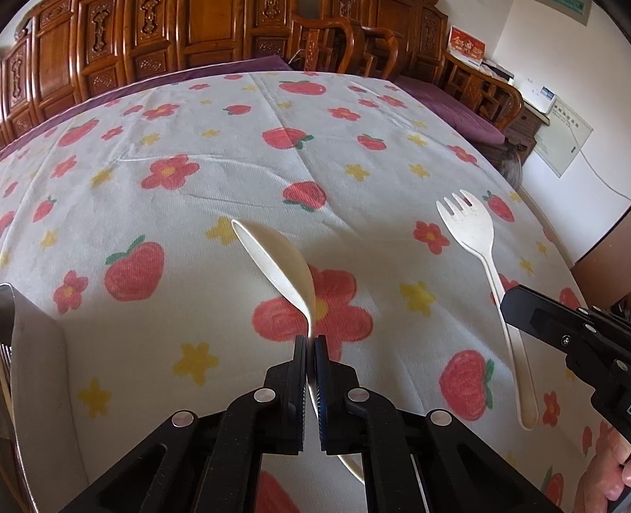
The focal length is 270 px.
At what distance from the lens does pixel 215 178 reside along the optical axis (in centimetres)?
21.2

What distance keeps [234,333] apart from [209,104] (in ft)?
1.06

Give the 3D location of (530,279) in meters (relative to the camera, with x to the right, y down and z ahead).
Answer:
(0.227, 0.019, 0.210)

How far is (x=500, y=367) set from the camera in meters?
0.15

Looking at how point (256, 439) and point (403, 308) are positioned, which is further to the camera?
point (403, 308)

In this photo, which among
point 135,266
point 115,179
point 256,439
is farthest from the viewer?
point 115,179

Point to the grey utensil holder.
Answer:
(32,351)

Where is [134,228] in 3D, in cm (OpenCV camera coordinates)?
(-14.0, -2.5, 17.0)

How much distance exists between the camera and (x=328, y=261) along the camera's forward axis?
0.586 ft

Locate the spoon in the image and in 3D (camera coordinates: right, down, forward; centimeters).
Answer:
[278,262], at (-1.9, 0.3, 13.6)

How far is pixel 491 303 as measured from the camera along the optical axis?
0.599 ft

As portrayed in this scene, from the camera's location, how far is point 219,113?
28.8cm

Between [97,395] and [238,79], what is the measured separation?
0.48 m

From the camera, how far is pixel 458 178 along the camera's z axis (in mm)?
285

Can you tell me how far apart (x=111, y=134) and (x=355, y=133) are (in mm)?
324

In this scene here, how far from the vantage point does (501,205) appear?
0.908ft

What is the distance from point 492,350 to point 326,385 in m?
0.15

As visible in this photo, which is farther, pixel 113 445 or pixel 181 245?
pixel 181 245

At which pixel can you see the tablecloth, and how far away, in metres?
[234, 166], 0.225 metres

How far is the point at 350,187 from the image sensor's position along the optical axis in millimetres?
230
